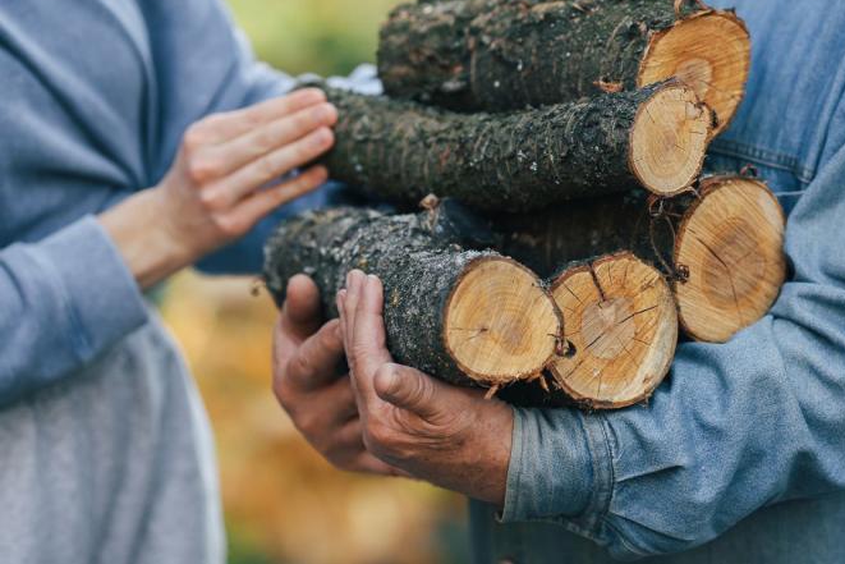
The stack of firewood is less than 60 centimetres from camera, true?
no
How far away does the shirt cuff at pixel (x=92, y=284) sit from the point where this was shot in centimetres? A rough figure will do. Write numbers in words.
one hundred thirty-three centimetres
What's the depth to the spot at (x=168, y=33) in centimetres? A rough figure will do. Write numbers in words.
one hundred fifty-one centimetres
